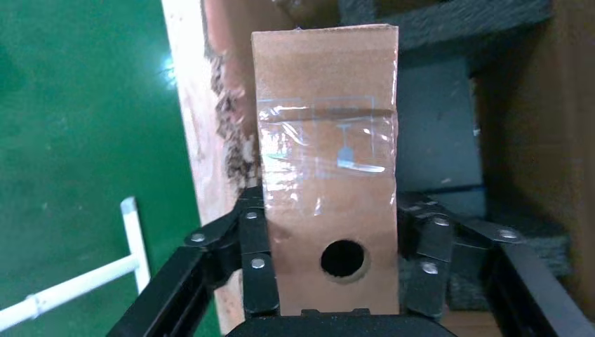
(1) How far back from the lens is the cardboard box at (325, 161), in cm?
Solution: It's roughly 11.8 centimetres from the lens.
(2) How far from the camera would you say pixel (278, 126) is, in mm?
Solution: Close to 116 millimetres.
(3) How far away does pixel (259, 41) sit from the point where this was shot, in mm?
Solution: Roughly 111 millimetres.
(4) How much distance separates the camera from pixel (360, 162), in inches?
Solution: 4.6 inches.
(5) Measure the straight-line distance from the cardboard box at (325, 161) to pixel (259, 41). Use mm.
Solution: Just about 51 millimetres.
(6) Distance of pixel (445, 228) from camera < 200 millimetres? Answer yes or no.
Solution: Yes
